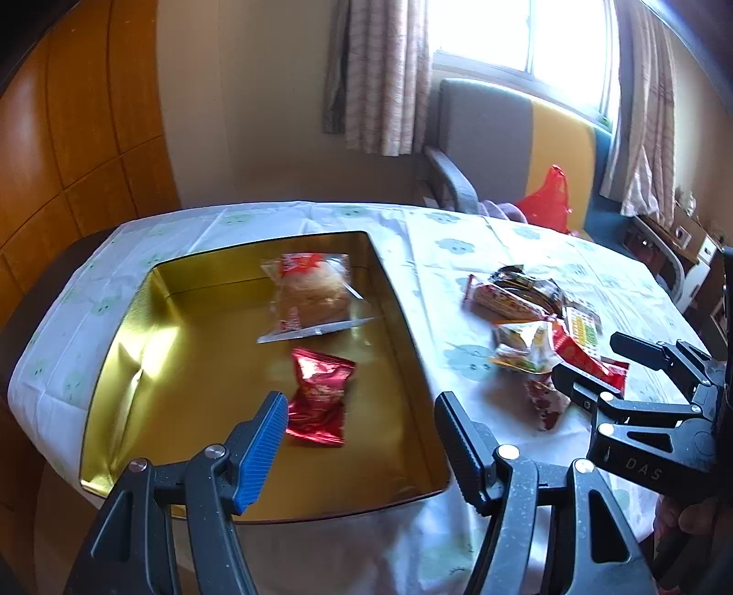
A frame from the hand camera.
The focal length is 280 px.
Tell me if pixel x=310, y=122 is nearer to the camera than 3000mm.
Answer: Yes.
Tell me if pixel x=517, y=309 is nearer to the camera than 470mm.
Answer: Yes.
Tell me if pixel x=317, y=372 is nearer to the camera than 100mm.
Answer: No.
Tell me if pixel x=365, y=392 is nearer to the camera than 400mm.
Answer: Yes.
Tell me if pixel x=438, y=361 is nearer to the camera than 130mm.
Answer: No.
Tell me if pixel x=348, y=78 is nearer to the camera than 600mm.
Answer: No.
